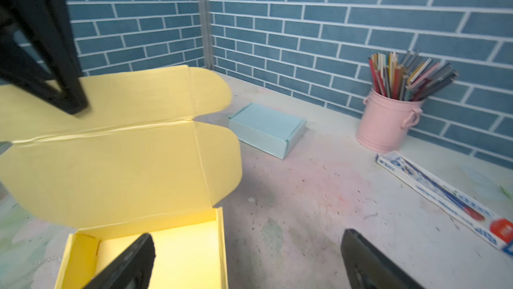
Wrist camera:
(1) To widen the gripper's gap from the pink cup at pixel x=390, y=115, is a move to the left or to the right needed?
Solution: left
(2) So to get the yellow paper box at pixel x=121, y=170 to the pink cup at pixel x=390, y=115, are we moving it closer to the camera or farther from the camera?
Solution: farther
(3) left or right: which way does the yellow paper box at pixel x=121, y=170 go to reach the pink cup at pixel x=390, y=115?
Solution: right
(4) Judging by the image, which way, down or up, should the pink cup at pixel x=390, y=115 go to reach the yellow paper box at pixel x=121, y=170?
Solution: down
